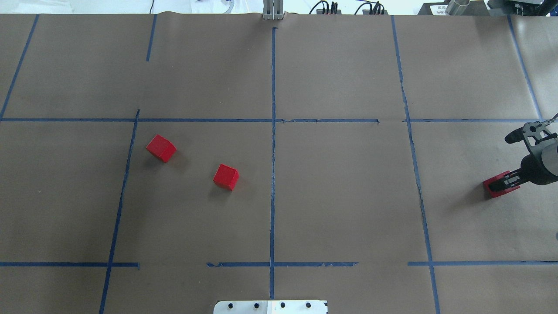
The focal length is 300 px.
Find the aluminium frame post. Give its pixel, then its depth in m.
(273, 10), 0.991 m
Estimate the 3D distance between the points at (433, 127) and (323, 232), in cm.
45.2
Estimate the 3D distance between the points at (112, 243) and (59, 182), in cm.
23.4
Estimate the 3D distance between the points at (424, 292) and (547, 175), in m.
0.370
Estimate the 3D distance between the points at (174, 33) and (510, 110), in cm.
107.9
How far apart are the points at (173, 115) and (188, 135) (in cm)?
7.9
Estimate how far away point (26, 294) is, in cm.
72.6
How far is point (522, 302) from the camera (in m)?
0.734
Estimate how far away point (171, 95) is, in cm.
92.8
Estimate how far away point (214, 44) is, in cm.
99.1
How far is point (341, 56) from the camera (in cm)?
98.0
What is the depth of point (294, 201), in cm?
81.6
